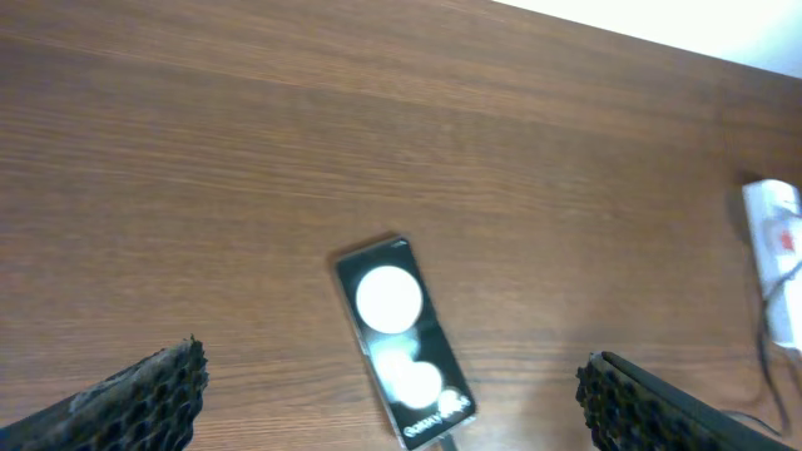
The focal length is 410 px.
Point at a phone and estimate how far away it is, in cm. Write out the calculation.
Position in the image: (427, 399)
Edge pixels: (366, 358), (440, 327)
Span in the image = √((440 − 366)² + (358 − 327)²) = 80 px
True span ≈ 6.9 cm
Depth = focal length × true span ÷ span in the image = 410 × 6.9 ÷ 80 = 35.4 cm
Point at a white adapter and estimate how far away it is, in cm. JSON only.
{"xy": [770, 194], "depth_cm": 51.1}
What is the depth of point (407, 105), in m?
0.402
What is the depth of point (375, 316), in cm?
34.1
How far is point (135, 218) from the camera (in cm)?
30.8
